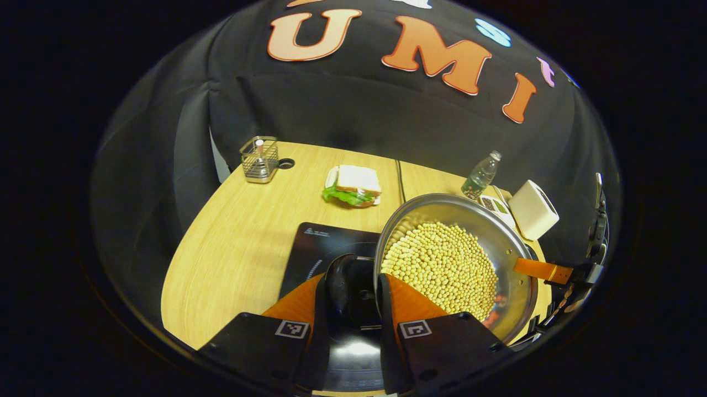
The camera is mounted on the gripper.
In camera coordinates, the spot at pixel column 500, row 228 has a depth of 226 millimeters.
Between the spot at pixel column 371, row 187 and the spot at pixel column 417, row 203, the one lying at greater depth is the spot at pixel column 371, row 187.
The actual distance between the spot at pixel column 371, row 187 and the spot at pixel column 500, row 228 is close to 304 millimeters.
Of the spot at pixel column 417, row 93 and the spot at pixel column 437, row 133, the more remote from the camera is the spot at pixel column 437, row 133.
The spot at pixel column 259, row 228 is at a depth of 322 millimeters.
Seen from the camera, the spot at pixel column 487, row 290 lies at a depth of 181 millimeters.
